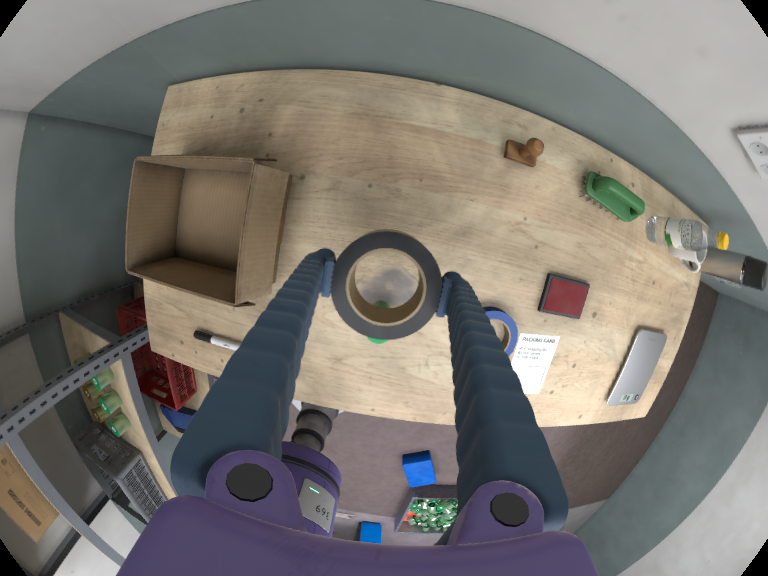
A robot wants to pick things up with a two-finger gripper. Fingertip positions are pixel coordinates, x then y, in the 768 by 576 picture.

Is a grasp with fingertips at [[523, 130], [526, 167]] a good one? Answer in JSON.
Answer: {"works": true}

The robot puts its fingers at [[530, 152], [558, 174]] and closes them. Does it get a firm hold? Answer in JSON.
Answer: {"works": false, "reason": "finger_hits_object"}

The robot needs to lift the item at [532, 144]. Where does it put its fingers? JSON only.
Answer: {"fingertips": [[512, 134], [544, 165]]}

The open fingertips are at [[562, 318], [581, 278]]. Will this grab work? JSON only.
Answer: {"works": true}

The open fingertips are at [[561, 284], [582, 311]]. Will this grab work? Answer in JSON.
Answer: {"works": false, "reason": "finger_hits_object"}

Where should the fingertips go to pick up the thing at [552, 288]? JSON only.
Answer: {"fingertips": [[556, 318], [569, 274]]}

